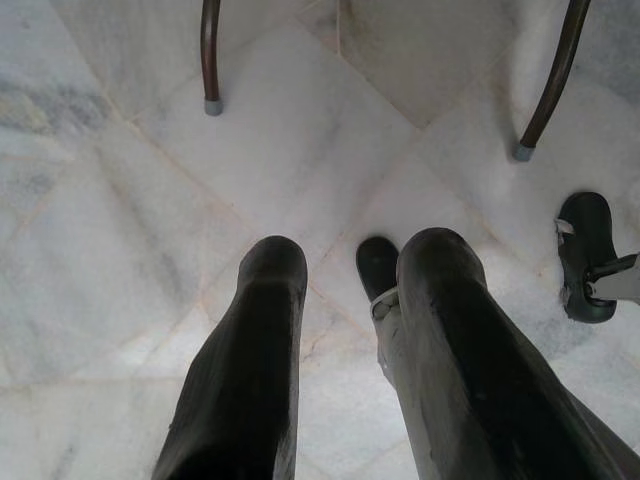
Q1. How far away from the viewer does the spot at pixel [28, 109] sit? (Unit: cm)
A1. 63.7 cm

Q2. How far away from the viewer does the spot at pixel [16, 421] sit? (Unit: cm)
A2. 69.2 cm

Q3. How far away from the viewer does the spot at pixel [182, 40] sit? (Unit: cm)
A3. 60.7 cm

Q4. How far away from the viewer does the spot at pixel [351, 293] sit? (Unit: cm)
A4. 62.6 cm

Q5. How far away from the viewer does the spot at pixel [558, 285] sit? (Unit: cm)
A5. 61.0 cm

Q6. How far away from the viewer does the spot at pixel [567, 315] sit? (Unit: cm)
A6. 61.4 cm

